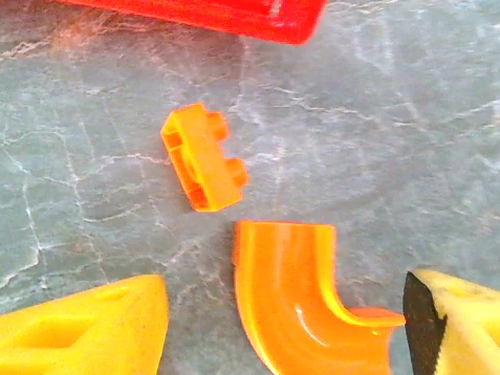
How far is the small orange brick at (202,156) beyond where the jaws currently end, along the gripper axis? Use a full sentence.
Along the gripper's pointing direction, the small orange brick at (202,156) lies ahead of the fingertips by 3.7 cm.
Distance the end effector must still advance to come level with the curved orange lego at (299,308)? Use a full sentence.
Moving straight along its axis, the tool tip reaches the level of the curved orange lego at (299,308) after 3.4 cm.
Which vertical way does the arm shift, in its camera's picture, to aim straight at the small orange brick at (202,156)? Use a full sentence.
Going by the hand-eye camera, the hand must shift toward the small orange brick at (202,156) up.
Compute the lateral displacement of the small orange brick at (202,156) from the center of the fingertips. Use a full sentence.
Measured sideways from the fingers, the position of the small orange brick at (202,156) is 2.4 cm to the left.
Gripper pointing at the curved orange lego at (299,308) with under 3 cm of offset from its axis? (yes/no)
No.
